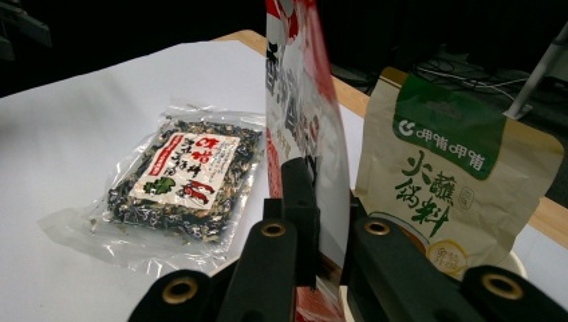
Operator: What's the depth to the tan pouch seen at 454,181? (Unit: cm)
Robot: 19.7 centimetres.
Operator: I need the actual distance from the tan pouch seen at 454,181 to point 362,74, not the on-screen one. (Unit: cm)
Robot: 169.6 centimetres.
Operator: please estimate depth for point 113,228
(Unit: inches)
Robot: 12.4 inches.
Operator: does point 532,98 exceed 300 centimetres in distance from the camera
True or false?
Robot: False.
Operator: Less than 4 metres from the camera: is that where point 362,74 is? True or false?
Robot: True.
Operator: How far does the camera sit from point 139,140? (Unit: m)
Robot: 0.426 metres.
